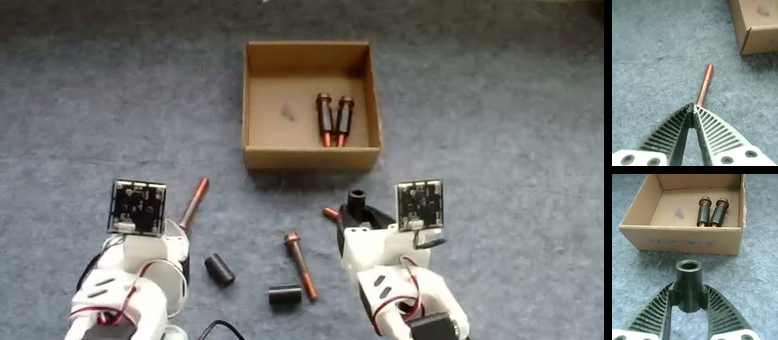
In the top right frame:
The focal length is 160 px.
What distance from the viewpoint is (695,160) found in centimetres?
18.4

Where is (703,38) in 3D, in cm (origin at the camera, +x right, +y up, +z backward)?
(1.4, 7.1, -24.8)

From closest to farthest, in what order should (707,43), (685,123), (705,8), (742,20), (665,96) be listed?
(685,123)
(742,20)
(665,96)
(707,43)
(705,8)

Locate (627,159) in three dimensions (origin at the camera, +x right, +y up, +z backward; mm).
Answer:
(-31, -36, -74)

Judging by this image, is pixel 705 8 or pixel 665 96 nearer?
pixel 665 96

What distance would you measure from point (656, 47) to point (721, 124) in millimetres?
187

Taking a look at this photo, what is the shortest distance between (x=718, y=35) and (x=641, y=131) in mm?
179

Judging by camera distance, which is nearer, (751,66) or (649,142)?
(649,142)

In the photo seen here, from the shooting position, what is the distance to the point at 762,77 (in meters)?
0.214

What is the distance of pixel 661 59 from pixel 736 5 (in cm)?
13.3

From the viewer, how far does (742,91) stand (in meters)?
0.209

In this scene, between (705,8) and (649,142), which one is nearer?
(649,142)

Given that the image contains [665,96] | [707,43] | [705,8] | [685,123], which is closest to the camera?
[685,123]

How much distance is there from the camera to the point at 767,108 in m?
0.198

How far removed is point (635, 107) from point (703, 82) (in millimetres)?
97

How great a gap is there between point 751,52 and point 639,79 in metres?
0.167

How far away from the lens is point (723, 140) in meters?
0.087

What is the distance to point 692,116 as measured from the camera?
4.71 inches

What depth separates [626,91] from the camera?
22.6 cm

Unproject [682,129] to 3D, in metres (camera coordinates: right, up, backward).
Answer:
(-0.008, -0.031, -0.102)

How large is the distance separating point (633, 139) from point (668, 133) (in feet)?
0.425

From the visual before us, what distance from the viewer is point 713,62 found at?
23.0 cm

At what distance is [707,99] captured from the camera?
0.210 meters
